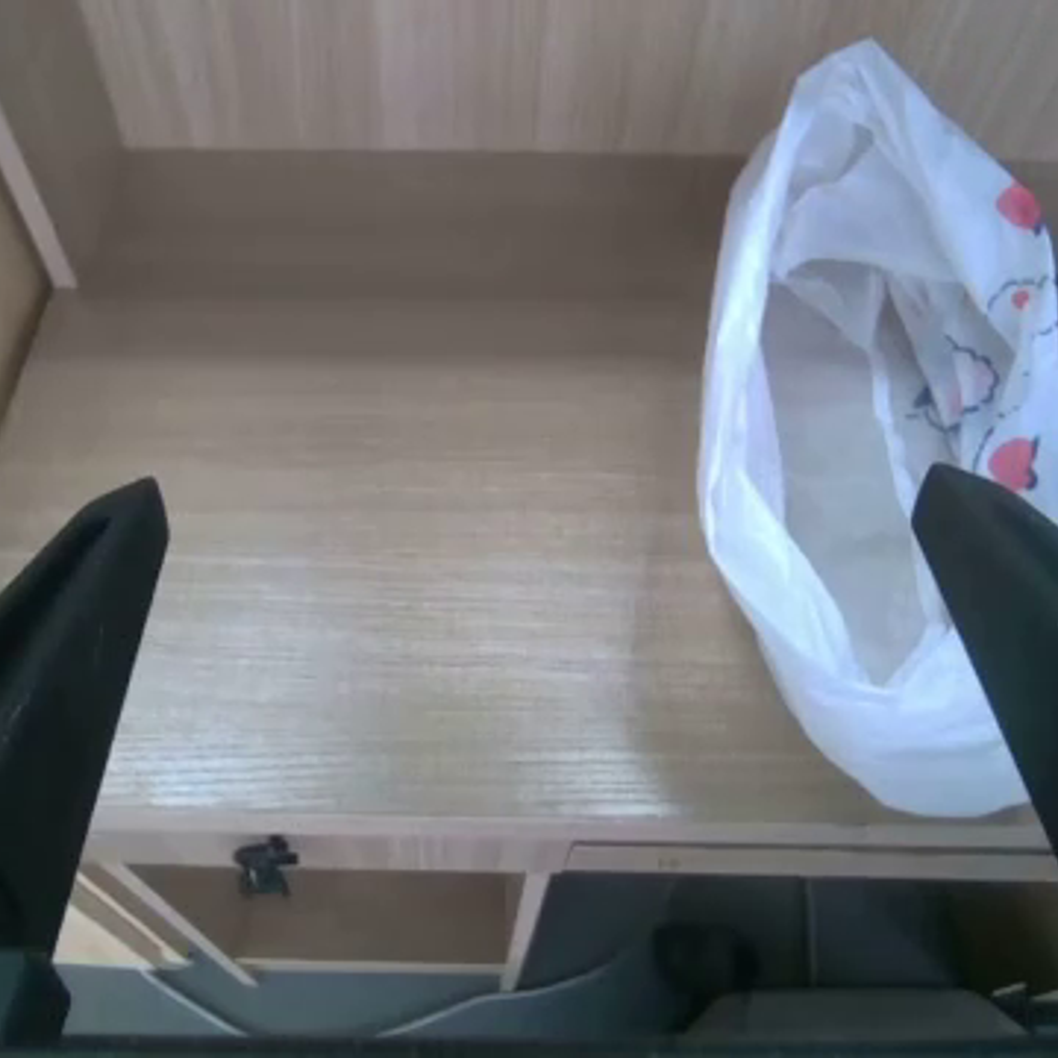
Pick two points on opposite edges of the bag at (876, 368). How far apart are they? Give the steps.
Real size ≈ 33.7 cm
Endpoints: (801, 78), (990, 810)
Size in the image = √((990 - 801)² + (810 - 78)²) = 756 px
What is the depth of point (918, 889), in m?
1.067
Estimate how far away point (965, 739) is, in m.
0.361
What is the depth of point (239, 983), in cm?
102.1
